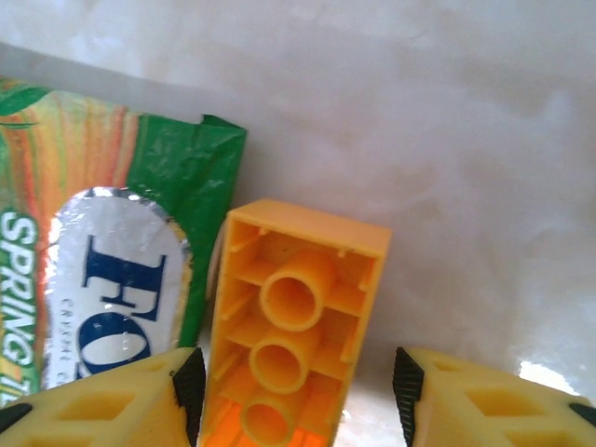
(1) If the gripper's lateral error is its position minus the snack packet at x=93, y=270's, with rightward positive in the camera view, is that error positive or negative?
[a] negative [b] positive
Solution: b
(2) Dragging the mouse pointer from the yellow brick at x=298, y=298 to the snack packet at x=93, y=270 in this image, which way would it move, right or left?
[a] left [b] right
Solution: a
